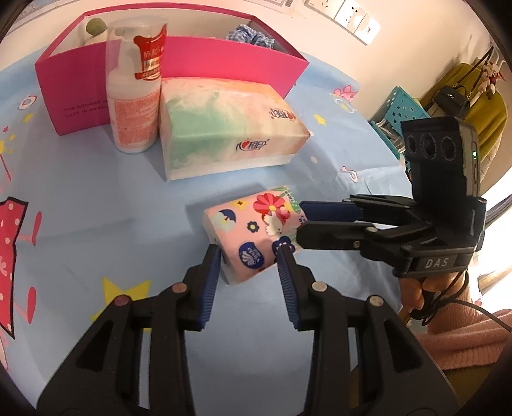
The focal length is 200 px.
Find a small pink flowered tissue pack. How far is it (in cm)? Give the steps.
Location: (252, 235)
Opposite edges: (245, 196), (272, 265)
Size in the image = sqrt((272 - 245)^2 + (265 - 196)^2) = 74 px
Real size ≈ 5.0 cm
Distance from the camera = focal length * real size / size in the image = 200 * 5.0 / 74 = 13.5 cm
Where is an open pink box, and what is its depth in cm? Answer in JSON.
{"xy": [191, 48], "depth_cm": 12.3}
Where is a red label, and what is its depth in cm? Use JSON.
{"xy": [151, 57], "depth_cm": 8.7}
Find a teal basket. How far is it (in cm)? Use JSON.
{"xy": [403, 108], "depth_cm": 54.9}
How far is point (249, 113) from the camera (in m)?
0.14
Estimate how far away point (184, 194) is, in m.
0.15
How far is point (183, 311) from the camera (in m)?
0.07
